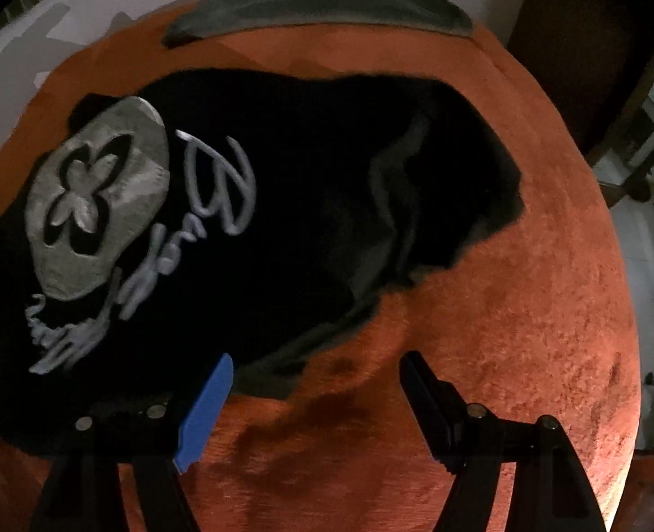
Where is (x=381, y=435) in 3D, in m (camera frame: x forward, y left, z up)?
(0.125, -0.030, -0.089)

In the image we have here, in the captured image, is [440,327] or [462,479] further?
[440,327]

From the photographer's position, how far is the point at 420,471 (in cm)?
11.5

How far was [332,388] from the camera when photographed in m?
0.135

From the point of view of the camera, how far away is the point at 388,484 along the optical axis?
0.370 ft

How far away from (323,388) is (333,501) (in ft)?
0.220

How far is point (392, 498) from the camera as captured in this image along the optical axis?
0.358ft

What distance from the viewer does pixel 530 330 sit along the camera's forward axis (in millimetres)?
145

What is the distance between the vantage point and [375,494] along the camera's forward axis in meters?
0.110

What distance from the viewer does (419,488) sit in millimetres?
111

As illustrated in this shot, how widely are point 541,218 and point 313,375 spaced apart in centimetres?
21.4

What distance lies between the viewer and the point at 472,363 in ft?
0.457

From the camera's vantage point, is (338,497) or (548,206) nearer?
(338,497)

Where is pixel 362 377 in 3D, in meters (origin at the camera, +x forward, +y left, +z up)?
(0.137, -0.019, -0.059)

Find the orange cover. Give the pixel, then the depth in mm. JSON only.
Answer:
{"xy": [519, 337], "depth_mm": 144}

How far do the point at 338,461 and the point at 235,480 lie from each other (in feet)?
0.187

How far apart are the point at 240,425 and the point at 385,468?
8.2 cm
